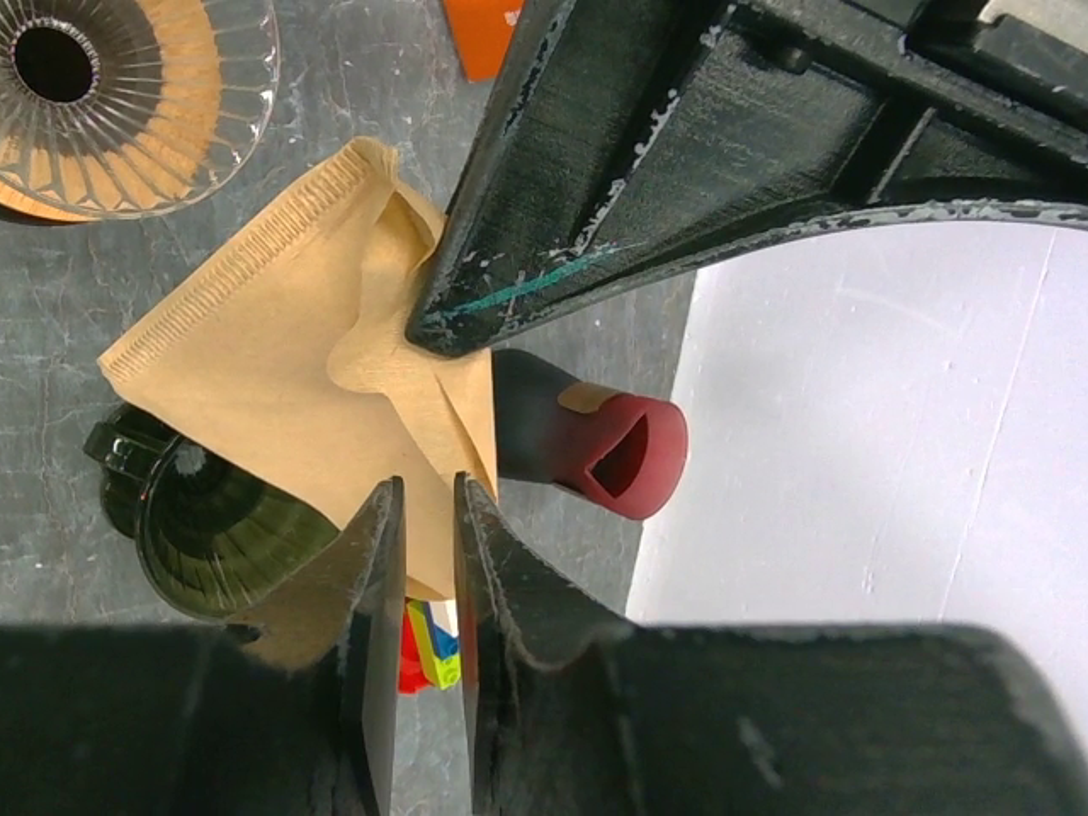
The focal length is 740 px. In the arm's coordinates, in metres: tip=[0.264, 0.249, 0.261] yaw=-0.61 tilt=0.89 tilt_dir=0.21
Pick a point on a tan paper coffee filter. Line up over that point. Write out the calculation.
Tan paper coffee filter: at (267, 357)
Spot straight below the gripper: (319, 442)
Gap right in the image ~ -0.011 m
Gap up in the image ~ 0.023 m
Image right, in the arm's axes = (cos(yaw), sin(yaw)) = (cos(-0.61), sin(-0.61)) = (0.820, -0.573)
Image up, in the arm's axes = (-sin(yaw), cos(yaw)) = (0.573, 0.820)
Move = gap right * image right + gap up * image up = -0.011 * (0.820, -0.573) + 0.023 * (0.573, 0.820) = (0.004, 0.025) m
Goal = tip + move = (0.264, 0.249) + (0.004, 0.025) = (0.268, 0.274) m
Distance to move = sqrt(0.004**2 + 0.025**2) = 0.025 m
Already lined up (within 0.02 m)? 0.025 >= 0.02, so no
